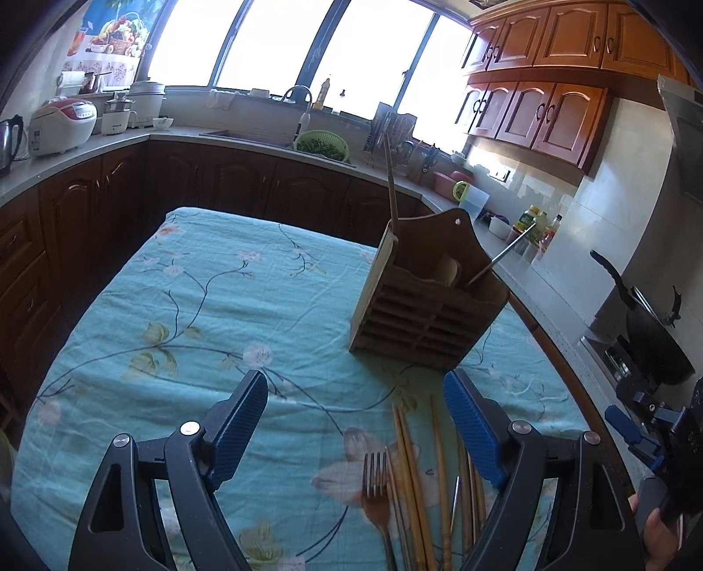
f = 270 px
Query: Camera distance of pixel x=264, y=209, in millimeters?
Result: 1168 millimeters
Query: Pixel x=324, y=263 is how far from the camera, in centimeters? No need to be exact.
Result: 44 centimeters
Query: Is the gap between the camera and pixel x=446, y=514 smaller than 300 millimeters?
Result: Yep
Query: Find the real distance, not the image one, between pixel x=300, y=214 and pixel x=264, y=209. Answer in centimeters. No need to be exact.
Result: 17 centimeters
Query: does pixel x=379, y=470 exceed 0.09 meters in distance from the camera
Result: Yep
